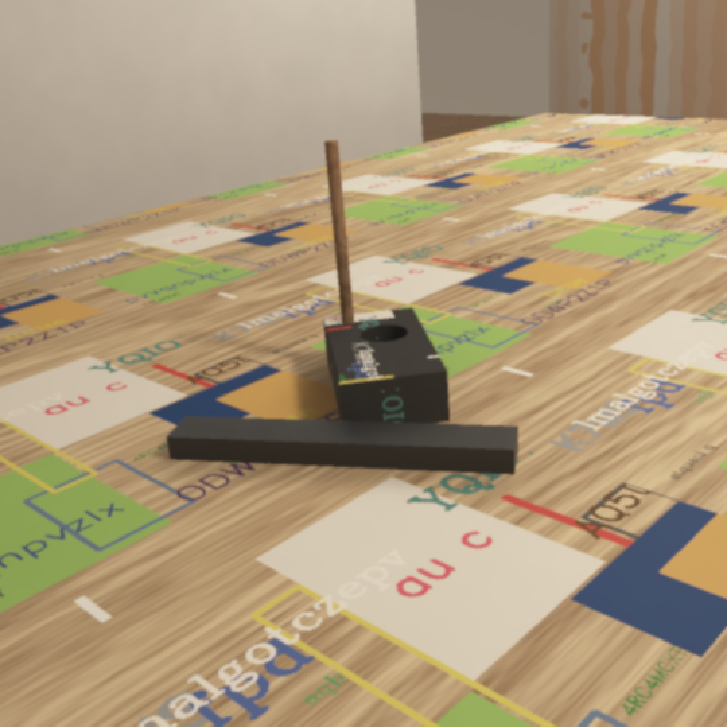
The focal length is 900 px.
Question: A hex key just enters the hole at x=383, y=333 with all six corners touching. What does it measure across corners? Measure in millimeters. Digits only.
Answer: 16

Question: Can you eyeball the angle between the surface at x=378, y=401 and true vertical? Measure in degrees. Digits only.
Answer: 0

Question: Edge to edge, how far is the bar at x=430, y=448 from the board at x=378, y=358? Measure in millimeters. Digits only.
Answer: 6

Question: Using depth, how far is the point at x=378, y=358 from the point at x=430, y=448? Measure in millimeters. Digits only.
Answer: 45

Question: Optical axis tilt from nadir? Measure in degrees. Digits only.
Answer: 68

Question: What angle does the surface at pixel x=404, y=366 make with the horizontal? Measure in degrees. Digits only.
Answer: 1

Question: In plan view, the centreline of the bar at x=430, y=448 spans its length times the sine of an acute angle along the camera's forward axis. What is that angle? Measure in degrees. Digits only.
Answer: 14

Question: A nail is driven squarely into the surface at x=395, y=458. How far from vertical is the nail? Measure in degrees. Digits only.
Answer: 90

